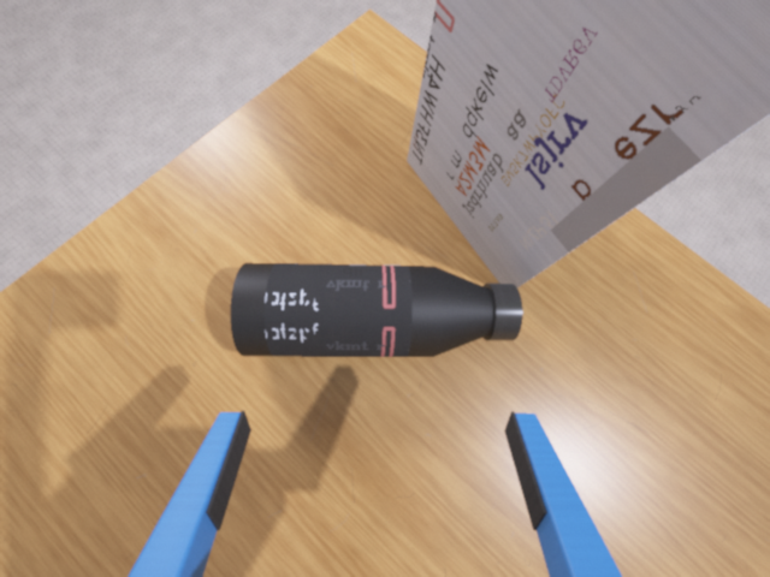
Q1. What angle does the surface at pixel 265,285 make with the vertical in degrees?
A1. 75 degrees.

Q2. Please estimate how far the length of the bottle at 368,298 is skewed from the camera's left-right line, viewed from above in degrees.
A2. 0 degrees.

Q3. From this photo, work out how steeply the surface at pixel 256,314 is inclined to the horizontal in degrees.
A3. 18 degrees.

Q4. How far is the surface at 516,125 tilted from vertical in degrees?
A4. 0 degrees.

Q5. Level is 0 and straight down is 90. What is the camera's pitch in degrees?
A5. 74 degrees.

